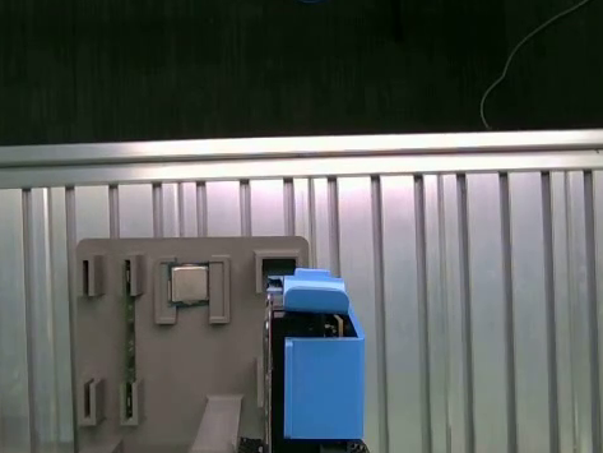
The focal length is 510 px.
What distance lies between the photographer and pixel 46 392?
0.434 metres

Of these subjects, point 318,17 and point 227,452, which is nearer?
point 227,452

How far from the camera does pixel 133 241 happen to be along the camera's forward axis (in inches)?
17.25

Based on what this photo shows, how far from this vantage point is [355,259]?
0.461 meters

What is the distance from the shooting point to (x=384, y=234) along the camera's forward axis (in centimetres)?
46.5

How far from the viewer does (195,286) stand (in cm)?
43.3

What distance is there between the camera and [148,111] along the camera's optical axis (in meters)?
1.262

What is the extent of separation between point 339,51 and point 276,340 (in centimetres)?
127.3

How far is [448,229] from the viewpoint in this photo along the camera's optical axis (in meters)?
0.469

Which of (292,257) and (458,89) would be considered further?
(458,89)

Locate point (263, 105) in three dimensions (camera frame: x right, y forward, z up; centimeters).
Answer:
(-9.8, 128.5, 30.6)

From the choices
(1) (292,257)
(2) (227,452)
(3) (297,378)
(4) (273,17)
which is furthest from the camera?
(4) (273,17)

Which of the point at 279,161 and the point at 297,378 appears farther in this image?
the point at 279,161

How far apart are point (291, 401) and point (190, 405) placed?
0.348m

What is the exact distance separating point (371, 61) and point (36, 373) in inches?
44.00

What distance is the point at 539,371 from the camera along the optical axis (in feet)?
1.540

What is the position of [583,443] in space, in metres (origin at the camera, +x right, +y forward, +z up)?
(0.260, 0.470, -0.201)

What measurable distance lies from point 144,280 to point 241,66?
3.163ft

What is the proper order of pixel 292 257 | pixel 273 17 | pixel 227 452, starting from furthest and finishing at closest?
pixel 273 17 → pixel 292 257 → pixel 227 452

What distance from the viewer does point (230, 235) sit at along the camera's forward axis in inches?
17.79

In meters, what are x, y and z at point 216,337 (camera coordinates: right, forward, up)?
(-0.076, 0.441, -0.098)

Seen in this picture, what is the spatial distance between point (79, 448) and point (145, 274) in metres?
0.166

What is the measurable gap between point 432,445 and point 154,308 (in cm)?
28.1
